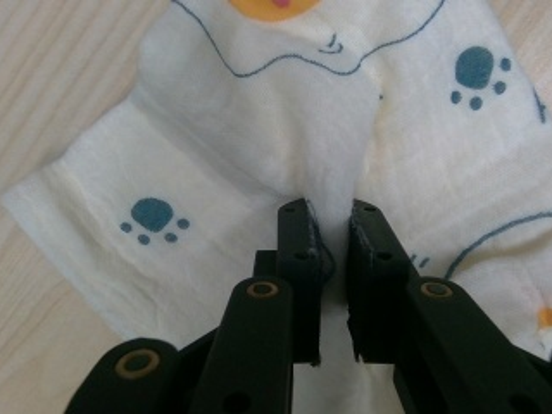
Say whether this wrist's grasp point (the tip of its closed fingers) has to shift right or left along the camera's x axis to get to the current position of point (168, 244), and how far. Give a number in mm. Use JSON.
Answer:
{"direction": "left", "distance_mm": 43}

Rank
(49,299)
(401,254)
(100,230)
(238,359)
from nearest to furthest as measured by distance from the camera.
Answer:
1. (238,359)
2. (401,254)
3. (100,230)
4. (49,299)

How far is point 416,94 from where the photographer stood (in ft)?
0.285

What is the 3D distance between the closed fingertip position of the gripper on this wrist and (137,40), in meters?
0.081

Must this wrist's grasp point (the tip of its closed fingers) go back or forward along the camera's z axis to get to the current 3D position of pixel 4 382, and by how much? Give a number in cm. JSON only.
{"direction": "forward", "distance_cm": 2.3}

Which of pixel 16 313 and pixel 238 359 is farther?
pixel 16 313

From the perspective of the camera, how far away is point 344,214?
9.0 cm

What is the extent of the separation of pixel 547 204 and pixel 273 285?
0.068m

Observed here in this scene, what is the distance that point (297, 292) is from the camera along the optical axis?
7.6 centimetres

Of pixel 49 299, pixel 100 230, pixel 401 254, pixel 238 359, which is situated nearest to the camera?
pixel 238 359

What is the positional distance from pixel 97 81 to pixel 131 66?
1.2 centimetres

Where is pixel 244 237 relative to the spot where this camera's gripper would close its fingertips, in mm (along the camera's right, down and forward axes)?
(-23, 0, -17)

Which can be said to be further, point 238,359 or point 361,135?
point 361,135

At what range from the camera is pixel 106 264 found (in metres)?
0.100

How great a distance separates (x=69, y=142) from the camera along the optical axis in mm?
115

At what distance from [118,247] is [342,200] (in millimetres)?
59

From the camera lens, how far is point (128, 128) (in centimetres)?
9.6

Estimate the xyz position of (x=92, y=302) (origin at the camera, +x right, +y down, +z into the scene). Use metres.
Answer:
(-0.053, 0.027, 0.109)

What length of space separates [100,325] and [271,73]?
97 millimetres

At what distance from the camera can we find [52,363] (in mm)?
133

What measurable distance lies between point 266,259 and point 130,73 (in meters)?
0.074

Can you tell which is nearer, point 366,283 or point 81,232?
point 366,283

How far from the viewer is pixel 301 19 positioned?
8.8 centimetres

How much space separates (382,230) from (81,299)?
0.099 metres

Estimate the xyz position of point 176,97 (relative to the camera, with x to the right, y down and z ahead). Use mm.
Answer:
(-24, -27, 92)

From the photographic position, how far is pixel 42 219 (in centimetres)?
10.2

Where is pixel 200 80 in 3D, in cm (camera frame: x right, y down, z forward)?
(-1.8, -3.0, 9.1)
